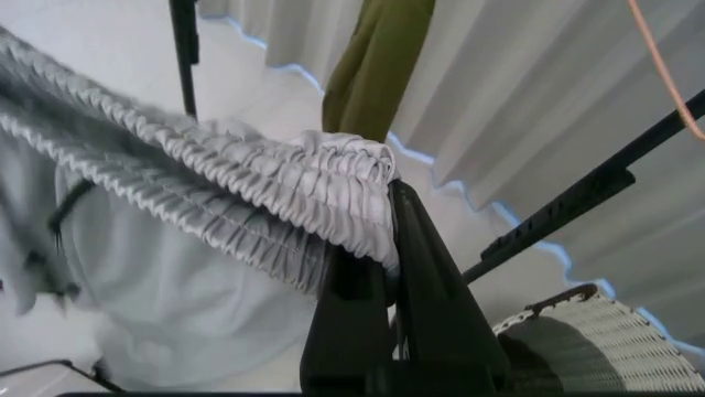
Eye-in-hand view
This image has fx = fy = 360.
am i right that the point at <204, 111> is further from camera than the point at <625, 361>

yes

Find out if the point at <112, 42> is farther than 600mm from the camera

yes

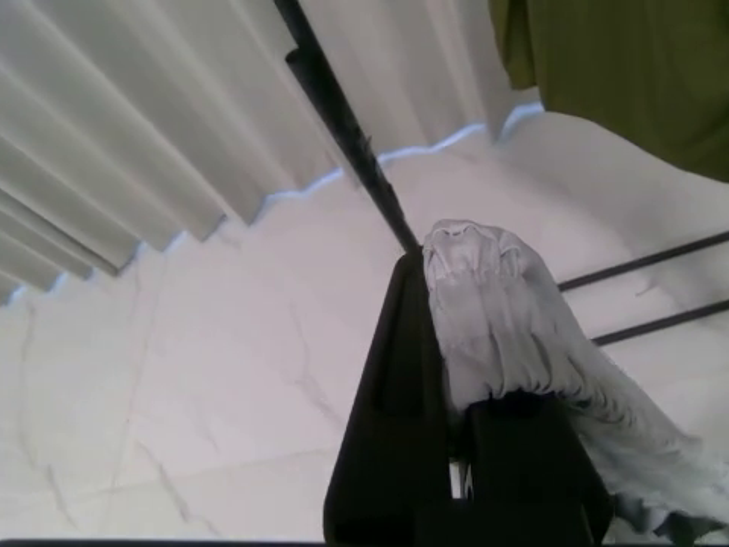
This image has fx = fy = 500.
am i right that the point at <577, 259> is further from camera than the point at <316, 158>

no

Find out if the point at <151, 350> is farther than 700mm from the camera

yes

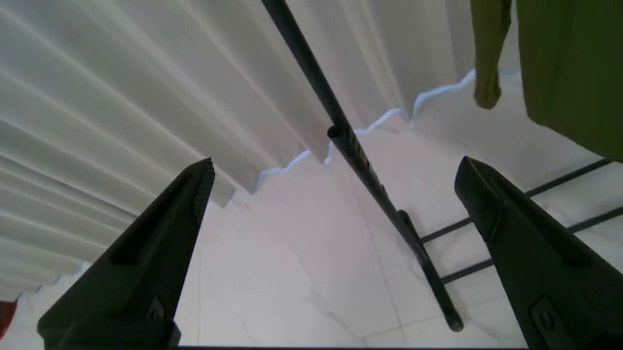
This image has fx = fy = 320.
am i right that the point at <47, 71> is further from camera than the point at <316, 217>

no

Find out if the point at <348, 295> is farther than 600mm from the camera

yes

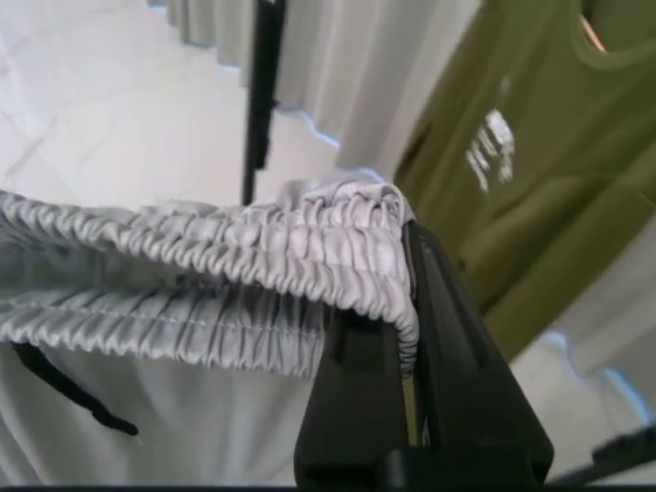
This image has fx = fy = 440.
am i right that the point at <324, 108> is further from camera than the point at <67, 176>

yes

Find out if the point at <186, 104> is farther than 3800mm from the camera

no

